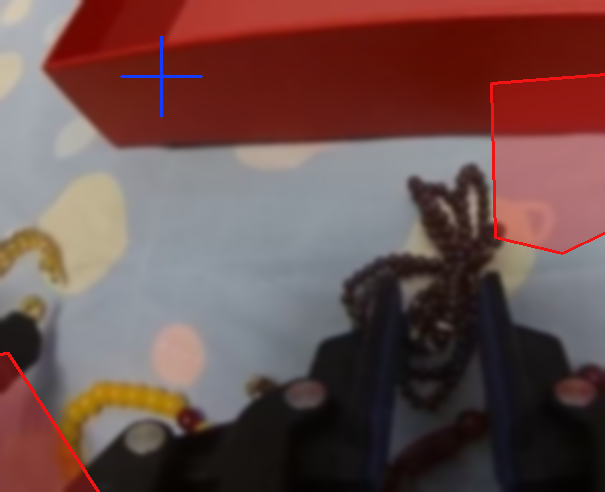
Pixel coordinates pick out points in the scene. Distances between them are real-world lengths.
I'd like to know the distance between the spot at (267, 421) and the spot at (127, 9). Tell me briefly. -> ~18.3 cm
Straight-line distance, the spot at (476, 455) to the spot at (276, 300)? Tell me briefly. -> Somewhere around 6.9 cm.
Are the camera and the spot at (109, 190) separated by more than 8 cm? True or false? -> true
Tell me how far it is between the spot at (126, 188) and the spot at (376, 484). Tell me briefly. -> About 15.4 cm, straight-line.
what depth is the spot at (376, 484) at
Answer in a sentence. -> It's roughly 7.2 cm from the lens.
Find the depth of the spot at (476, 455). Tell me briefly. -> Depth: 11.5 cm.
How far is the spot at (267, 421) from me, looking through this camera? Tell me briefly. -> Looks like 7.7 cm.
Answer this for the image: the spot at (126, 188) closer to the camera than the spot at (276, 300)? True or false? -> false
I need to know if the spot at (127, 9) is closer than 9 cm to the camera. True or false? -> false
